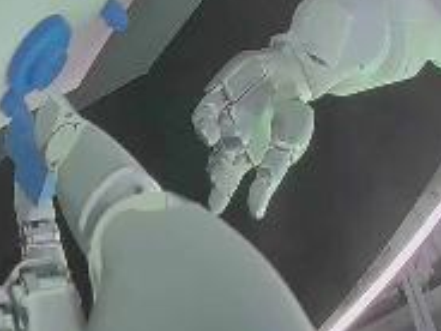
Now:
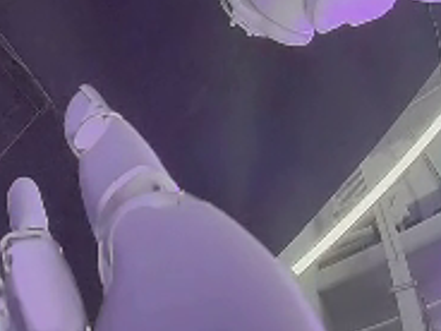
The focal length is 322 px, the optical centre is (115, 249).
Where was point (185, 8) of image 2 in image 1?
hidden
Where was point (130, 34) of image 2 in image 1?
[161, 133]
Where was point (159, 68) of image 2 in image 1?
[189, 165]
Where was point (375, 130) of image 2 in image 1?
[401, 208]
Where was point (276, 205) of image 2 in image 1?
[306, 293]
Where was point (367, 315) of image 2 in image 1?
out of view
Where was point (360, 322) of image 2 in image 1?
out of view
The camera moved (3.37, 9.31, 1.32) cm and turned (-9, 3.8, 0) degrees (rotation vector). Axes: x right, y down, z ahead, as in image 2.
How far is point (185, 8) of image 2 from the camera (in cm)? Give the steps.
Match in image 1: hidden, so can't triangulate
Estimated depth ≈ 89.1 cm
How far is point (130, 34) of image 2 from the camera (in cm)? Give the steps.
Match in image 1: (161, 133)
Lens distortion: too large to triangulate
Estimated depth ≈ 93.5 cm
